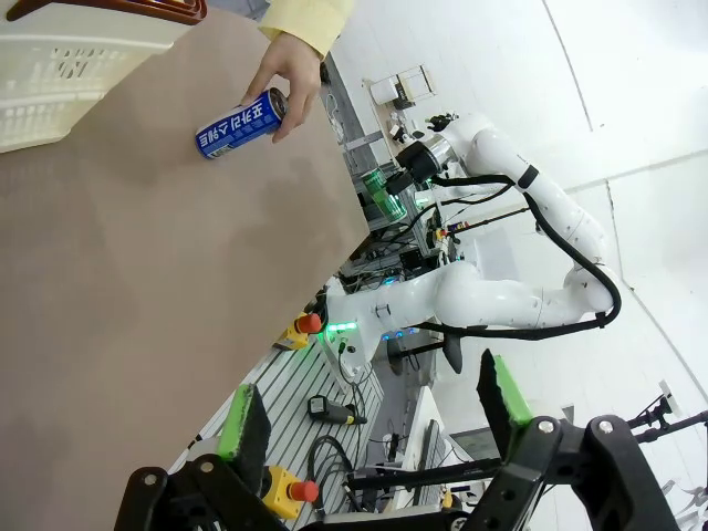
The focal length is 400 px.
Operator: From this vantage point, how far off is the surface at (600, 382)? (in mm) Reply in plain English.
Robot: The surface at (600, 382) sits 2949mm from the camera.
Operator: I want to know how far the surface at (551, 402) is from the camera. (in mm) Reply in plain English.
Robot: Relative to the camera, the surface at (551, 402) sits at a depth of 3083mm.
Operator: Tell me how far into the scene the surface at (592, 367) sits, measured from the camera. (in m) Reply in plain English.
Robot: The distance between the lens and the surface at (592, 367) is 3.170m.
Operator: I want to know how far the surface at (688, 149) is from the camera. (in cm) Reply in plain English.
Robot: From where the picture was taken, the surface at (688, 149) is about 315.4cm away.
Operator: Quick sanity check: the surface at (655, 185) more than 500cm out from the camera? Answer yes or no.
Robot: no
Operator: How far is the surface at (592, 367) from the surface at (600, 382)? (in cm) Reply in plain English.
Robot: In the real scene, the surface at (592, 367) and the surface at (600, 382) are separated by 23.9cm, point to point.
